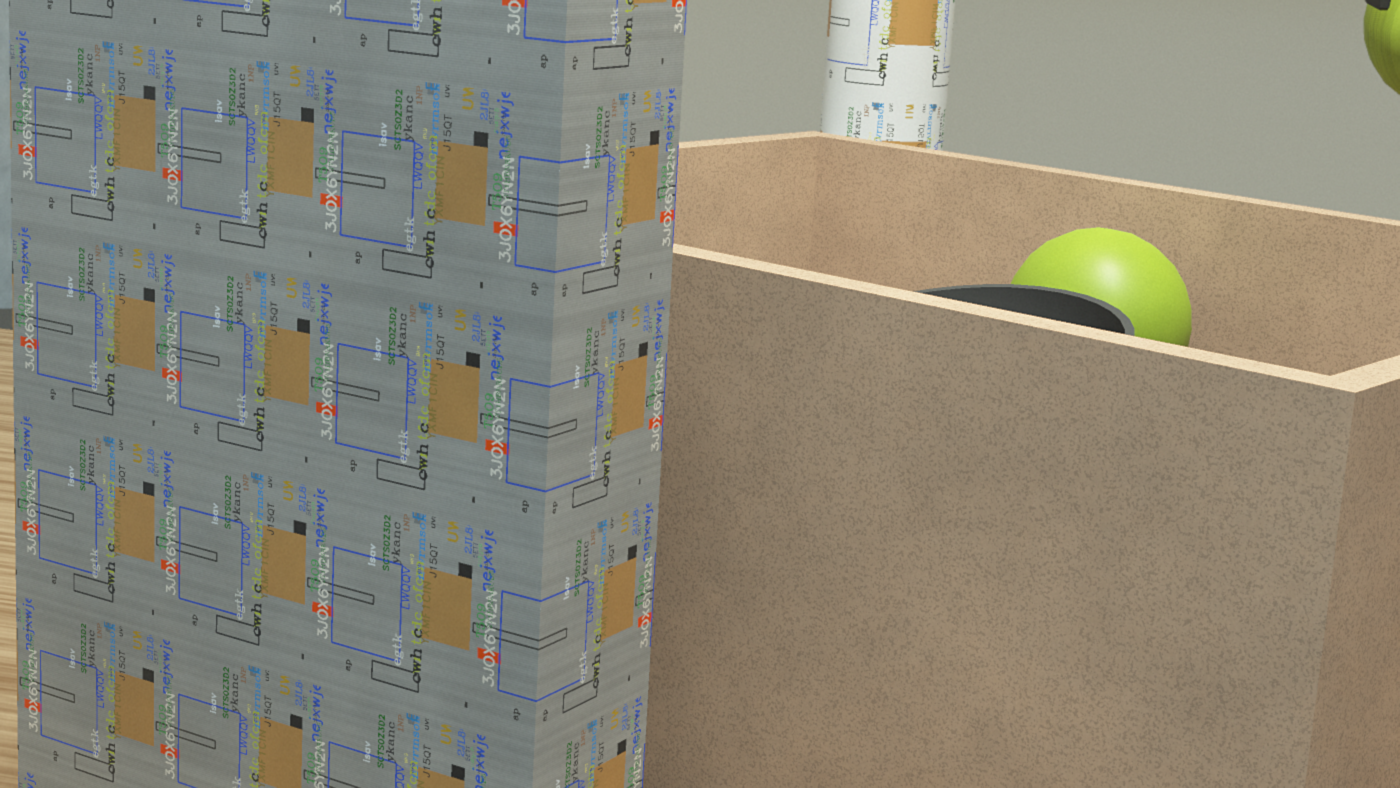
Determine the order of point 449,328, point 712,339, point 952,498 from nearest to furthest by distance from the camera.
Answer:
point 449,328, point 952,498, point 712,339

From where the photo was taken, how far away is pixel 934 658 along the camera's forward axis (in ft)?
2.132

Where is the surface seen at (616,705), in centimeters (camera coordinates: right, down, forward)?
(-2.4, 8.8, 64.0)

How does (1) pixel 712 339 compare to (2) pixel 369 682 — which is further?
(1) pixel 712 339

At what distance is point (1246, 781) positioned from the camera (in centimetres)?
59.0

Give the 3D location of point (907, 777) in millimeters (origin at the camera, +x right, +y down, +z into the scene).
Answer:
(61, 112, 662)

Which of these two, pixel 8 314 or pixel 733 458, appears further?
pixel 8 314

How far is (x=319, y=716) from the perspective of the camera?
646 mm

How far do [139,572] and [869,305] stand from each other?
0.231m

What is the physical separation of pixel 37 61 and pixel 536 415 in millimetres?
196

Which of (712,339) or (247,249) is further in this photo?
(712,339)

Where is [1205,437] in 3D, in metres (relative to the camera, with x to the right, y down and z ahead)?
(0.130, 0.011, 0.583)

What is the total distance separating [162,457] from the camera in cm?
66.1

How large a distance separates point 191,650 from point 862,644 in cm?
19.8

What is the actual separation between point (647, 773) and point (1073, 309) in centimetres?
20.8

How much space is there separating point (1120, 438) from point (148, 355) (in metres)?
0.278

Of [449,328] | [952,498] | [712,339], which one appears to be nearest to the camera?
[449,328]

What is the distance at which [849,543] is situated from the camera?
2.179 feet

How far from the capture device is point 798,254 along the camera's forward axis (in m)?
1.017

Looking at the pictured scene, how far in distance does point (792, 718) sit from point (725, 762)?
0.109ft

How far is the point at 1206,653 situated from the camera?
0.592 m

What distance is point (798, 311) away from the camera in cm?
66.5

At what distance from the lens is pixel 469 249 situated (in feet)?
1.936
